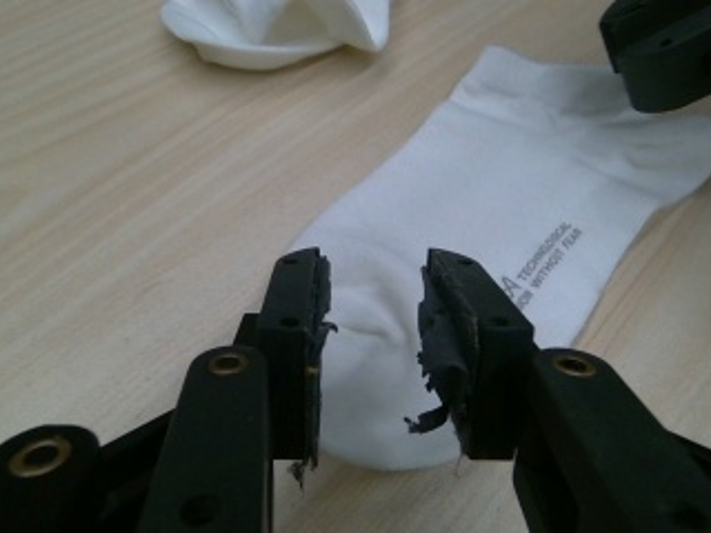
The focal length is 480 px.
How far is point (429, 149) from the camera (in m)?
0.173
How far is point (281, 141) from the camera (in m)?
0.175
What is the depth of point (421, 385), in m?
0.119
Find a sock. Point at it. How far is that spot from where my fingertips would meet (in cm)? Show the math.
Where the fingertips would meet: at (374, 298), depth ≈ 11.4 cm
Sock: at (534, 172), depth ≈ 17.2 cm
Forward = object depth - fingertip depth = 17.2 - 11.4 = 5.8 cm
Right of the fingertips ≈ 6.2 cm
Down from the fingertips ≈ -4.1 cm
Total distance = √(forward² + right² + down²) = √(5.8² + 6.2² + (-4.1)²) = 9.4 cm
